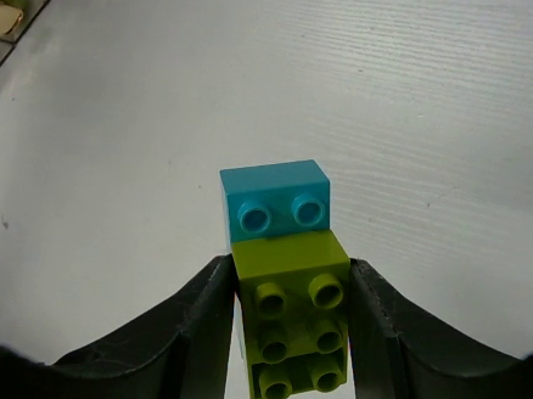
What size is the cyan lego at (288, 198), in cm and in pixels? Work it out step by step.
Actual size: about 3.0 cm
Edge pixels: (227, 207), (328, 193)
Size in the image = sqrt((328 - 227)^2 + (207 - 193)^2) = 102 px
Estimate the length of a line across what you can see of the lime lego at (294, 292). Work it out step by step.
Actual size: about 4.7 cm
Edge pixels: (288, 237), (307, 390)
Size in the image = sqrt((307 - 288)^2 + (390 - 237)^2) = 154 px
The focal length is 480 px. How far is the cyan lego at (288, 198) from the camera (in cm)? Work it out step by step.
Depth = focal length * actual size / size in the image = 480 * 3.0 / 102 = 14.1 cm
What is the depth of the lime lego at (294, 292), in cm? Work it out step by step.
Depth = focal length * actual size / size in the image = 480 * 4.7 / 154 = 14.6 cm
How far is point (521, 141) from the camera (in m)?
0.243
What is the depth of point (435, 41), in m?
0.266
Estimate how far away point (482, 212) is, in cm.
25.4
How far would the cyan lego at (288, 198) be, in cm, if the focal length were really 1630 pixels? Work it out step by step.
Depth = focal length * actual size / size in the image = 1630 * 3.0 / 102 = 47.9 cm
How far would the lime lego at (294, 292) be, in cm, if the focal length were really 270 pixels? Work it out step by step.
Depth = focal length * actual size / size in the image = 270 * 4.7 / 154 = 8.2 cm
